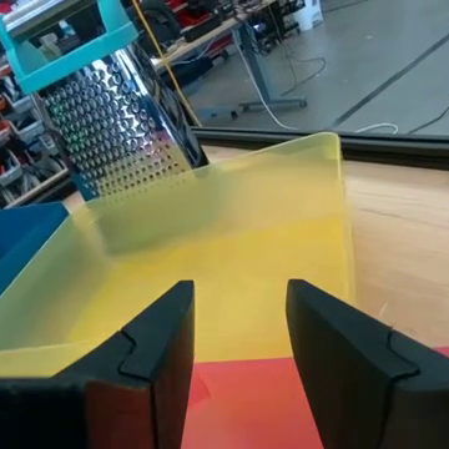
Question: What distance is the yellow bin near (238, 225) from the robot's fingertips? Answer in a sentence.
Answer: From the fingertips, the distance to the yellow bin near (238, 225) comes to 25.9cm.

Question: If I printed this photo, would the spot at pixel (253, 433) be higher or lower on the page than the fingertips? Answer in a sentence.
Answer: In the photo, the spot at pixel (253, 433) appears lower than the fingertips.

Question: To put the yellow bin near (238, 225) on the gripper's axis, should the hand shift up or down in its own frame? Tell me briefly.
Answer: Move the gripper down.

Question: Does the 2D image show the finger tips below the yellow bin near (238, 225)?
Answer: Yes.

